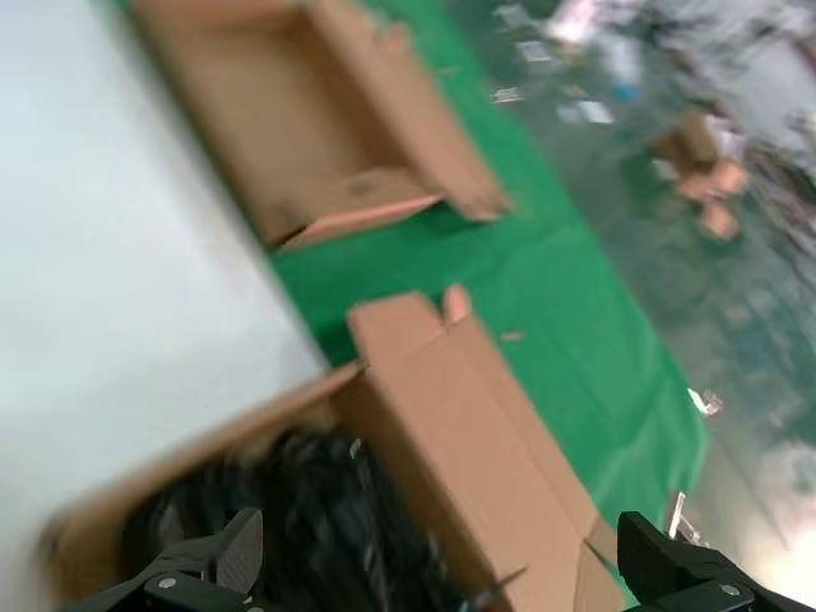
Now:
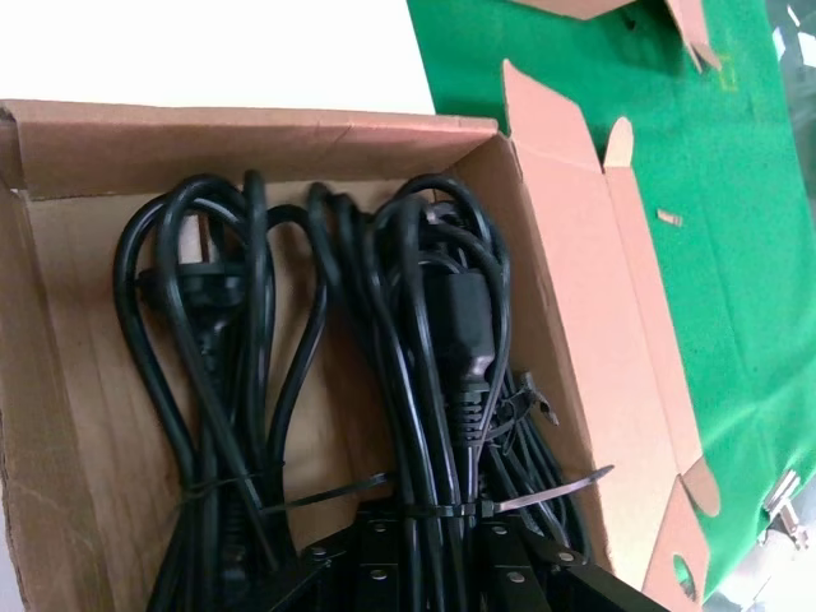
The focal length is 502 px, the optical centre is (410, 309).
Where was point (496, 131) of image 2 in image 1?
[356, 371]
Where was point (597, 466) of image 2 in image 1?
[499, 575]
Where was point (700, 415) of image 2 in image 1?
[587, 481]
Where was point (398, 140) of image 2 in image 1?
[295, 406]
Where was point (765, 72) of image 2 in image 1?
[549, 189]
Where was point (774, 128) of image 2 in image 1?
[572, 230]
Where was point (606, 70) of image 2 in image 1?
[430, 247]
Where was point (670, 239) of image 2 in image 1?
[519, 353]
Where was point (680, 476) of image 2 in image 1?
[584, 540]
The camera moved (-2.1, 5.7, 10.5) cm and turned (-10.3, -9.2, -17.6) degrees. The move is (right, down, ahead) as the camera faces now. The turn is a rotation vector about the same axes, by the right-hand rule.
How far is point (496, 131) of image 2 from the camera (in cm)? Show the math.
In image 1: (356, 371)
Lens distortion: small
Without the rotation = (356, 371) rotated by (10.3, 9.2, 17.6) degrees = (434, 275)
Shift in y = 275 - 131 = 144 px
Pixels from centre = 275 - 309 = -34 px
Depth = (focal length * move down - pixels from centre * move ahead) / shift = (502 * 5.7 - (-34) * 10.5) / 144 = (2861.4 - (-357)) / 144 = 3218.4 / 144 = 22.4 cm
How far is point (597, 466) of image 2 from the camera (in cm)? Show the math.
In image 1: (499, 575)
Lens distortion: small
Without the rotation = (499, 575) rotated by (10.3, 9.2, 17.6) degrees = (505, 500)
Shift in x = 505 - 597 = -92 px
Pixels from centre = 505 - 410 = 95 px
Depth = (focal length * move right - pixels from centre * move ahead) / shift = (502 * (-2.1) - 95 * 10.5) / (-92) = (-1054.2 - 997.5) / (-92) = -2051.7 / (-92) = 22.3 cm
